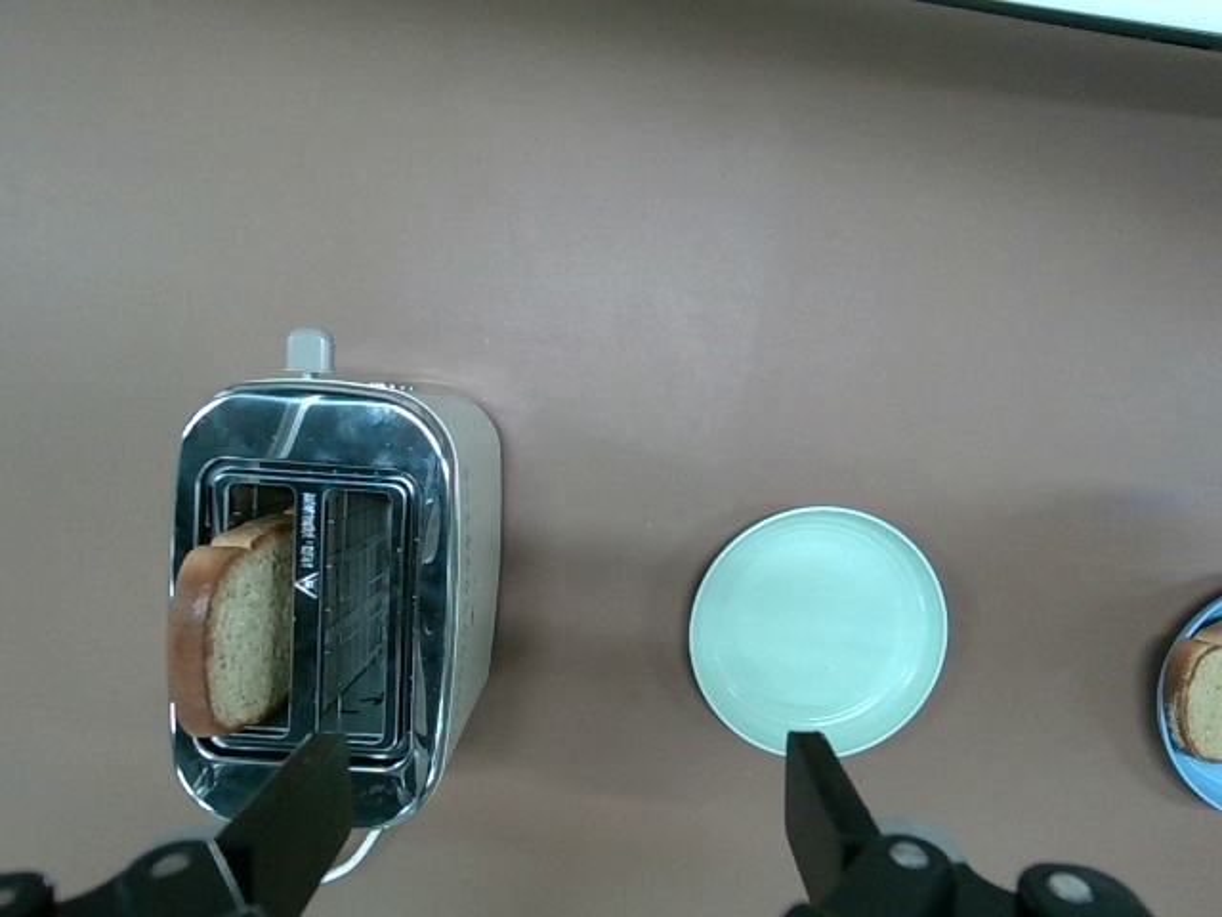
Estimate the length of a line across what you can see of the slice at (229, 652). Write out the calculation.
True span ≈ 10.2 cm
Opposite edges: (228, 733), (231, 530)
Apparent span = √((231 - 228)² + (733 - 530)²) = 203 px
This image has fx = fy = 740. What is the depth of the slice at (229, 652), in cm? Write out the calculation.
Depth = focal length · true span / apparent span = 740 · 10.2 / 203 = 37.2 cm
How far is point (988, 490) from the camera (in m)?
0.578
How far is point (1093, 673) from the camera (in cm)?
59.1
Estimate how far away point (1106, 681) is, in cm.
59.2
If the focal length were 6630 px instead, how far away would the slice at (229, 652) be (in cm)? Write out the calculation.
Depth = focal length · true span / apparent span = 6630 · 10.2 / 203 = 333.1 cm
